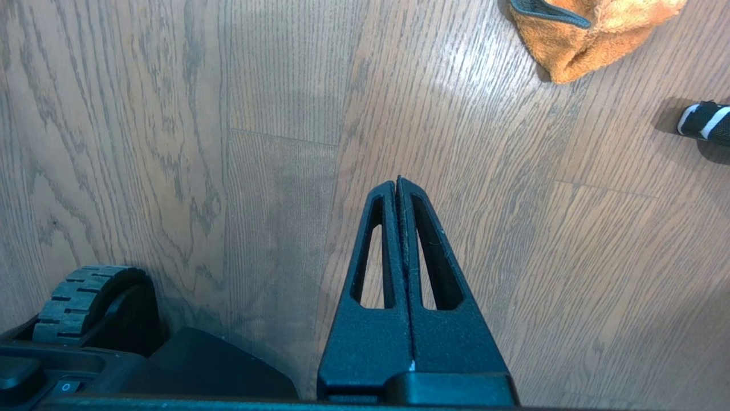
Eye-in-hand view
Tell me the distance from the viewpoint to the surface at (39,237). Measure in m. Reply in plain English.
The distance from the camera to the surface at (39,237) is 0.472 metres.
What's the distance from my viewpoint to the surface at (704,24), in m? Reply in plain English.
Along the camera's viewing axis, the surface at (704,24) is 0.343 metres out.
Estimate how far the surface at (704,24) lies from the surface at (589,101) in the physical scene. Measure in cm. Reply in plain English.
A straight line from the surface at (589,101) to the surface at (704,24) would be 11.4 centimetres long.
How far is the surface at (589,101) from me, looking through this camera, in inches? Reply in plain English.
The depth of the surface at (589,101) is 14.7 inches.
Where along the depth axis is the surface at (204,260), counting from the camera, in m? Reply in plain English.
The estimated depth of the surface at (204,260) from the camera is 0.470 metres.
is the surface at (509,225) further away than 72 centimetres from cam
No.
